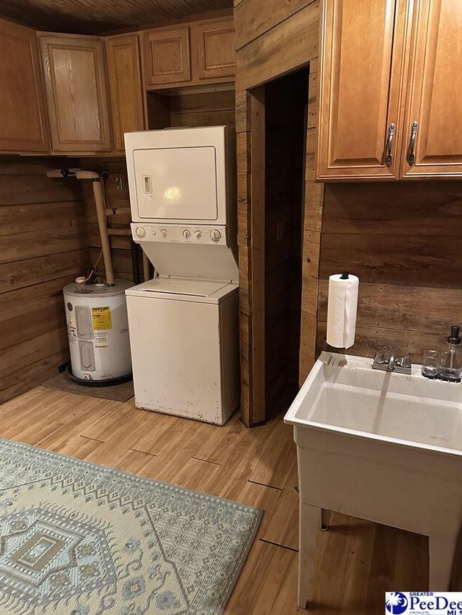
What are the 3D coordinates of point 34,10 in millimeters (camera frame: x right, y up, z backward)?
(-1213, 1838, -2653)

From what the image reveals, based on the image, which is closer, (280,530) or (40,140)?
(280,530)

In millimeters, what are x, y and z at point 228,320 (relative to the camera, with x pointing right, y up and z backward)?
(-17, -77, -2561)

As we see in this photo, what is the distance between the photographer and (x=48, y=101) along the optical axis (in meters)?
2.75

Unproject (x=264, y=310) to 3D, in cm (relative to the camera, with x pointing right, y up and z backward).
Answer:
(20, -2, -254)

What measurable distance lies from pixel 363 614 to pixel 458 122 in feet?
5.38

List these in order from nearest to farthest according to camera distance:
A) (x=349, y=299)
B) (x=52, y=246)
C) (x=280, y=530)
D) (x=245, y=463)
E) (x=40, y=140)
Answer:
(x=349, y=299) → (x=280, y=530) → (x=245, y=463) → (x=40, y=140) → (x=52, y=246)

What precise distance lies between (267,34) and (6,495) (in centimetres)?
246

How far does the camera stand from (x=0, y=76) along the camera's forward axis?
2.48 meters

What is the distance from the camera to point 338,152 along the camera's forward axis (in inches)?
53.8

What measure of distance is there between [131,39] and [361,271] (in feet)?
7.01

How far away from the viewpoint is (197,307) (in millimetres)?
2489

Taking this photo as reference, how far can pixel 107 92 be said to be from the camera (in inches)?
111

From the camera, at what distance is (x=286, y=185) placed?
8.96 feet

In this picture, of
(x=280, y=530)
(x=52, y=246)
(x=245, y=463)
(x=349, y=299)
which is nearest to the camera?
(x=349, y=299)

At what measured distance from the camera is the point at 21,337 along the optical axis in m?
3.09

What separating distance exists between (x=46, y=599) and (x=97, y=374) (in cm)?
171

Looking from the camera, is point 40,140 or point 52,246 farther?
point 52,246

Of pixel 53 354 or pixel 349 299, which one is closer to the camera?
pixel 349 299

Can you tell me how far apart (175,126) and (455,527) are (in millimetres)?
2800

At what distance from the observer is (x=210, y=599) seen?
5.16 feet

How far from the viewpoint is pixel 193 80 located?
261 centimetres

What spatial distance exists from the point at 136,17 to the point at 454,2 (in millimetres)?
2274
